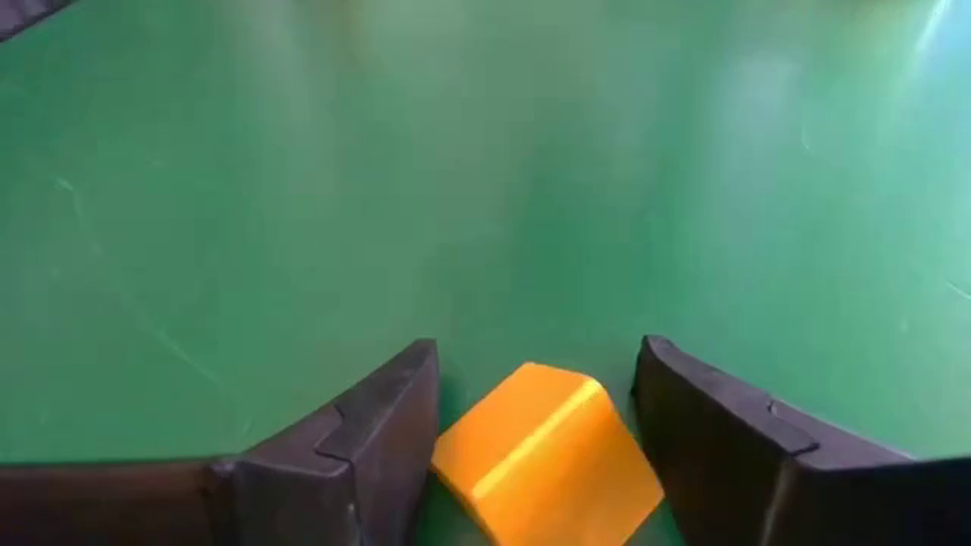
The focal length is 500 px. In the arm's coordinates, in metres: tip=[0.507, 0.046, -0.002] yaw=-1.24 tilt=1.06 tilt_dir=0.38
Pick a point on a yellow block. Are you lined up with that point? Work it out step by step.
Yellow block: pixel (548, 446)
Going straight down, the gripper lands at: (542, 359)
Offset right in the picture ≈ 0.000 m
Offset up in the picture ≈ -0.025 m
Picture right, in the arm's axes = (cos(yaw), sin(yaw)) = (cos(-1.24), sin(-1.24)) = (0.325, -0.946)
Picture up, in the arm's axes = (-sin(yaw), cos(yaw)) = (0.946, 0.325)
Move = offset right × picture right + offset up × picture up = 0.000 × (0.325, -0.946) + (-0.025) × (0.946, 0.325) = (-0.024, -0.008) m
New position = tip + move = (0.507, 0.046) + (-0.024, -0.008) = (0.483, 0.038) m
Distance to move = √((-0.024)² + (-0.008)²) = 0.025 m
Lined up (within 0.02 m)? 0.025 ≥ 0.02, so no
